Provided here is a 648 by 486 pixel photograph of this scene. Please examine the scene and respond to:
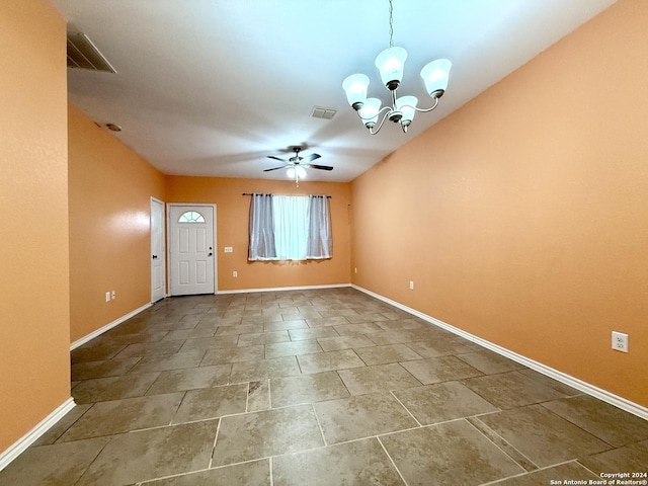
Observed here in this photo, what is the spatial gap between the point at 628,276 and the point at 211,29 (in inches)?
129

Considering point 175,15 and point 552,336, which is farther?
point 552,336

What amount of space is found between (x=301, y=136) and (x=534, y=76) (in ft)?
8.36

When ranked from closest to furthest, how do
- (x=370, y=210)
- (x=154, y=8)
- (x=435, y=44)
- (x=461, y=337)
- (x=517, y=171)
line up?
(x=154, y=8) < (x=435, y=44) < (x=517, y=171) < (x=461, y=337) < (x=370, y=210)

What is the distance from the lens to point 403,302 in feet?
13.1

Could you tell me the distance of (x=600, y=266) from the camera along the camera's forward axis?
5.56 ft

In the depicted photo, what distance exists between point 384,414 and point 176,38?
9.94ft

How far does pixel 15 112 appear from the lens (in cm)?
132

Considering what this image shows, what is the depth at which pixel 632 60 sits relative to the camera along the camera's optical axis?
5.03 feet

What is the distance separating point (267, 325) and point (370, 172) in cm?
358

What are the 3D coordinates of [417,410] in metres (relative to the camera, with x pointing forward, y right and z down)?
(1.61, 0.62, 1.11)

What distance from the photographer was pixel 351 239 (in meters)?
6.19

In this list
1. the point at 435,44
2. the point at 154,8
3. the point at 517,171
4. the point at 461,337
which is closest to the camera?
the point at 154,8

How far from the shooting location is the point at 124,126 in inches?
123

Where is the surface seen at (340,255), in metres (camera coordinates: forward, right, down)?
(6.22, 0.43, 0.32)

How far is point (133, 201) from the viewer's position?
12.9ft

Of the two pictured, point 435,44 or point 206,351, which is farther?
point 206,351

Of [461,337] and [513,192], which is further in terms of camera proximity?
[461,337]

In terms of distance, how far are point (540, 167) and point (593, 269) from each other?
888 mm

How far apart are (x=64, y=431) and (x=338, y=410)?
1.64 m

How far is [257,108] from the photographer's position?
2.78 metres

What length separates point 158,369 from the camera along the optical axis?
2182 mm

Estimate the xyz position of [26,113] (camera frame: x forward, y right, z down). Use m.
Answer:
(1.38, -1.68, -0.73)
